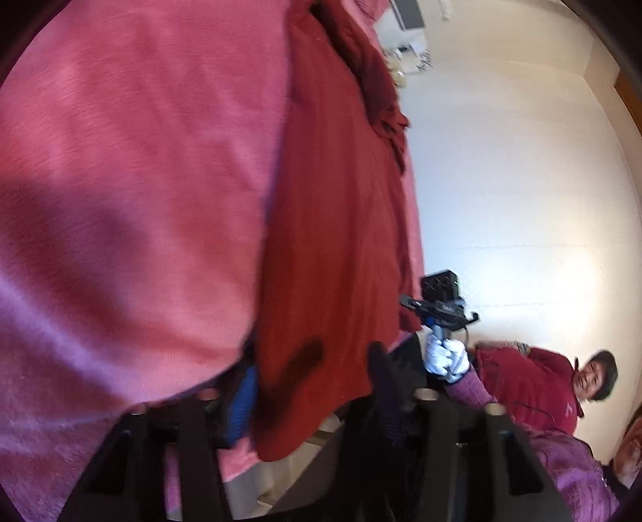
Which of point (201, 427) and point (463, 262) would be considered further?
point (463, 262)

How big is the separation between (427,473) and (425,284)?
47.9 cm

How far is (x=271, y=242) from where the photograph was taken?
12.6cm

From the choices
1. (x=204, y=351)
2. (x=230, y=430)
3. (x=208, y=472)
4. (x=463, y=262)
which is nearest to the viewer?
(x=208, y=472)

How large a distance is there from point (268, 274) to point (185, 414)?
0.08 meters

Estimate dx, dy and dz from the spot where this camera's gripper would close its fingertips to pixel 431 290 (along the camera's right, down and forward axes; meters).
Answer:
(0.232, -0.014, 0.333)

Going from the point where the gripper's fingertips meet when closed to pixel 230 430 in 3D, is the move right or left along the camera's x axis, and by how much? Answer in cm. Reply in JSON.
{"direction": "left", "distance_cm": 2.7}

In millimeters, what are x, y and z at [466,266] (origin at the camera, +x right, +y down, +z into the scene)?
(998, -92, 1437)

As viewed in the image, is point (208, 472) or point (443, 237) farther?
point (443, 237)

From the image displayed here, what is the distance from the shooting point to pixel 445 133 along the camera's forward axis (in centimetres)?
135.5

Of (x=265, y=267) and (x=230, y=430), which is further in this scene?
(x=265, y=267)

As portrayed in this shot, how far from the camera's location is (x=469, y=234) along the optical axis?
4.631 feet

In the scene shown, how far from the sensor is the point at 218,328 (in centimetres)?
9.9

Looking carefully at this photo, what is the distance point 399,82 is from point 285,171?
79.28 inches

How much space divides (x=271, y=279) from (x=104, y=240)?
82 mm

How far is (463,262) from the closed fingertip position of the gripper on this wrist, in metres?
1.65

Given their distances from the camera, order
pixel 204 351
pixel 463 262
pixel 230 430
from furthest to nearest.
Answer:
pixel 463 262 → pixel 204 351 → pixel 230 430

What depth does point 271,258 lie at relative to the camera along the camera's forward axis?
126 mm

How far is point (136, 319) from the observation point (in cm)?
6.8

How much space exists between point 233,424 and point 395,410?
56mm

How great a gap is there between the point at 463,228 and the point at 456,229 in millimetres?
50

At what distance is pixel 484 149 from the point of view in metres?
1.25

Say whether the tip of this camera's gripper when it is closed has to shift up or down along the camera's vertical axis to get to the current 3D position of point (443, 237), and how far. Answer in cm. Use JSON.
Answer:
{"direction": "up", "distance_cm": 32.5}

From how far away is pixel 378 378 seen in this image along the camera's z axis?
0.323 feet

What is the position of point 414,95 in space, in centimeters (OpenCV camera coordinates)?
(72.8, -137.4, 136.1)

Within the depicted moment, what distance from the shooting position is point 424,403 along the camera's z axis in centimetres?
7.2

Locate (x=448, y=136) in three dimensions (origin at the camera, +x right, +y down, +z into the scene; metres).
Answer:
(0.933, -1.017, 1.351)
